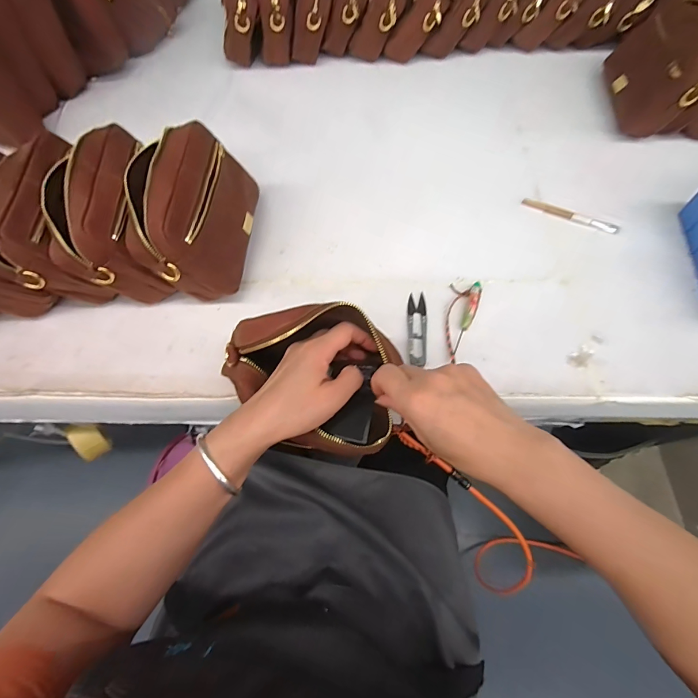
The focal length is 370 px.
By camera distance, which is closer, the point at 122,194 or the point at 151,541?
the point at 151,541

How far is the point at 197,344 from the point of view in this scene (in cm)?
44.6

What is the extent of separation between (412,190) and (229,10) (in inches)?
17.99

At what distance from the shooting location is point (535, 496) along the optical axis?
0.818 feet

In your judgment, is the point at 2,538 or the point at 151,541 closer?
the point at 151,541

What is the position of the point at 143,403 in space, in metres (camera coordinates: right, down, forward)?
(-0.237, 0.063, 0.423)

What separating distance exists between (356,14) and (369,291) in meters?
0.54

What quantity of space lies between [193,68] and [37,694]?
89.4 cm

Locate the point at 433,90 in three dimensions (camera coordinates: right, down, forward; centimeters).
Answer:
(15.3, -46.8, 66.6)

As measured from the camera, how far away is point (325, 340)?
32.5 cm

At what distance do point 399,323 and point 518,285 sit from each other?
15.9 centimetres

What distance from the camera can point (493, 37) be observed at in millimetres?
680

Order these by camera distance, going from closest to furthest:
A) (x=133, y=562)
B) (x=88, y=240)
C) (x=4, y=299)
(x=133, y=562)
(x=88, y=240)
(x=4, y=299)

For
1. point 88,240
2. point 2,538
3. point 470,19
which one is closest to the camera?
point 88,240

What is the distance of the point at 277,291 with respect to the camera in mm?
468

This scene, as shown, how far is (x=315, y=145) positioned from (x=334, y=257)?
0.736ft

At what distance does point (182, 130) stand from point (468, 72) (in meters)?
0.56

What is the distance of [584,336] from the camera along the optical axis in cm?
43.3

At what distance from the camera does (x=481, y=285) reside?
1.504ft

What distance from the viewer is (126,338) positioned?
447mm

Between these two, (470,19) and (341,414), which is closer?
(341,414)

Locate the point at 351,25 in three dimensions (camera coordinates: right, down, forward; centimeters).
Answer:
(0.4, -57.5, 65.4)

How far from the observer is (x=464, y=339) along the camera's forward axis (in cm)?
43.1
